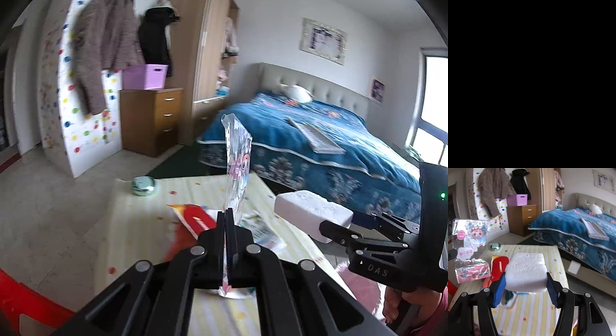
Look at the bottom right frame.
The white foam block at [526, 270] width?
0.060 m

